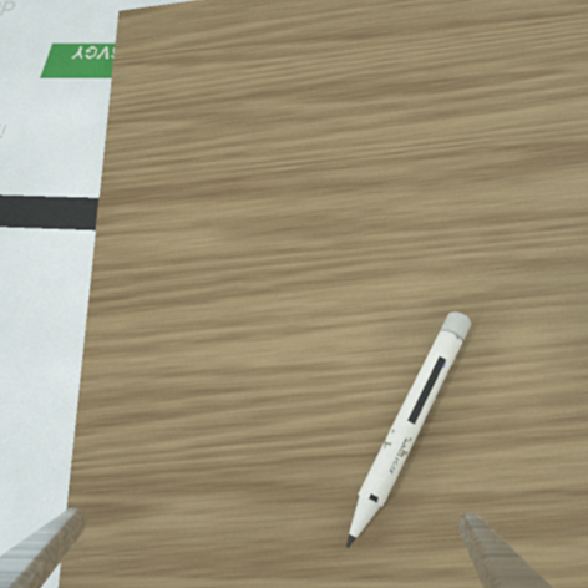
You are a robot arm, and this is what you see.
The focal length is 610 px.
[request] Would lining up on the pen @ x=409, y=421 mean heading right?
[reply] yep
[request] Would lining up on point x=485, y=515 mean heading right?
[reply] yep
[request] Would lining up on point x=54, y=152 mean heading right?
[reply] nope
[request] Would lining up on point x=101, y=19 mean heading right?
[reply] nope
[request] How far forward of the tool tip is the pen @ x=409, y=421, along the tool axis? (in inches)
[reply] 2.6
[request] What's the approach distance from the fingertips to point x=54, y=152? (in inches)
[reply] 6.3
